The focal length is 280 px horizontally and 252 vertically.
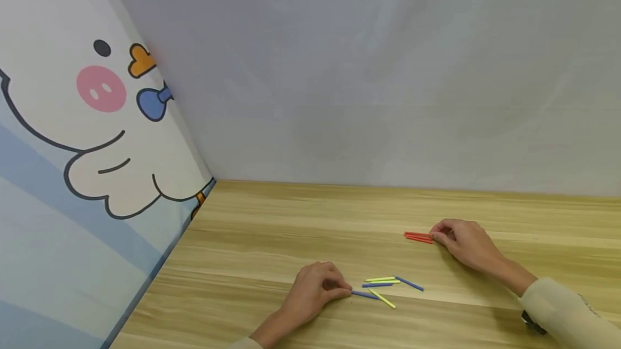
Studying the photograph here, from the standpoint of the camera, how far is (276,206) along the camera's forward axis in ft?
2.336

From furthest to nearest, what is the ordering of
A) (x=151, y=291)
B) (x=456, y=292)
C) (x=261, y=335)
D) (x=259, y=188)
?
(x=259, y=188)
(x=151, y=291)
(x=456, y=292)
(x=261, y=335)

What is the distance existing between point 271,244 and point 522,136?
0.585 m

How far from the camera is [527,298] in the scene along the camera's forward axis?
0.376m

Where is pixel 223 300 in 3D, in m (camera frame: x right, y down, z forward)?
(-0.168, 0.270, 0.536)

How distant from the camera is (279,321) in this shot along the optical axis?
41.9 cm

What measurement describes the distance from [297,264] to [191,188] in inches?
14.36

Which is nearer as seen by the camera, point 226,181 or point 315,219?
point 315,219

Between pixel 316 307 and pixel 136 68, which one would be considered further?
pixel 136 68

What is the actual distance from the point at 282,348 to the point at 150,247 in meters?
0.374

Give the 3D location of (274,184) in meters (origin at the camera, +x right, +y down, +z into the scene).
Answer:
(-0.100, 0.032, 0.780)

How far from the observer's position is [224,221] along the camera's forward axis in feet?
2.325

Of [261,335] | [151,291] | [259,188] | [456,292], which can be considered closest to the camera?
[261,335]

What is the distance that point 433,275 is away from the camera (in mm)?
519

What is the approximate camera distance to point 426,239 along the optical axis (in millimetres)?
574

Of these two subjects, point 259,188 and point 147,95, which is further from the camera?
point 259,188

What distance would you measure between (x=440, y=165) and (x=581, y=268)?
0.323 m

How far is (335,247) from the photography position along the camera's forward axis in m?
0.602

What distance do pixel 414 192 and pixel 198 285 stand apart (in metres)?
0.534

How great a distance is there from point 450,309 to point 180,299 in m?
0.510

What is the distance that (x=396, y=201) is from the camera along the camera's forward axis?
2.166 ft

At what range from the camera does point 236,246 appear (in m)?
0.643

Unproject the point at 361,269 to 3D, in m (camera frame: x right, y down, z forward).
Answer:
(0.104, 0.213, 0.552)
